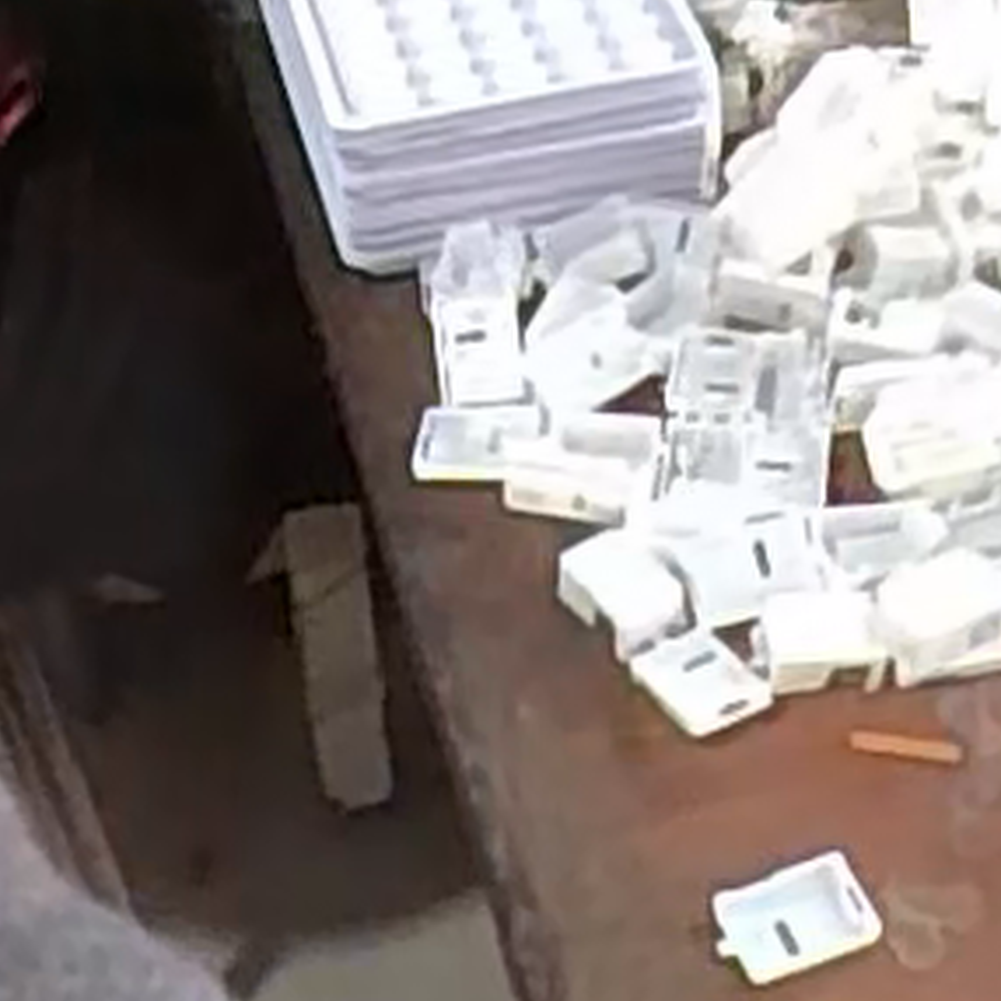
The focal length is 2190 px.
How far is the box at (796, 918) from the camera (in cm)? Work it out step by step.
Opposite edges: (715, 953), (870, 897)
True span ≈ 3.1 cm
Apparent span = √((870 − 715)² + (953 − 897)²) = 165 px
Distance from the camera = focal length × true span ÷ apparent span = 2190 × 3.1 ÷ 165 = 41.1 cm
